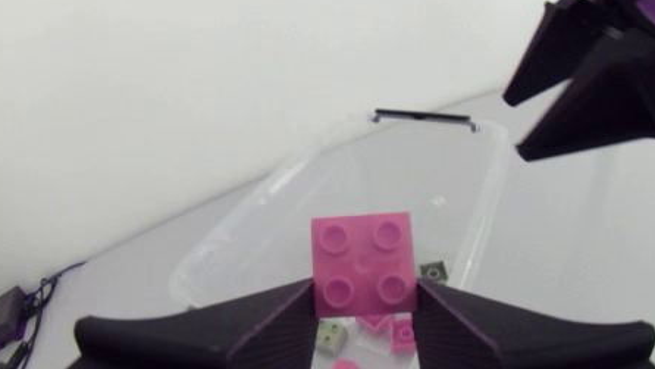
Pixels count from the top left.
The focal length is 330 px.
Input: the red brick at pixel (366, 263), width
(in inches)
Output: 1.3 inches, roughly.
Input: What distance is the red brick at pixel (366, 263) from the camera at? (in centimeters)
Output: It's roughly 10.1 centimeters from the lens.
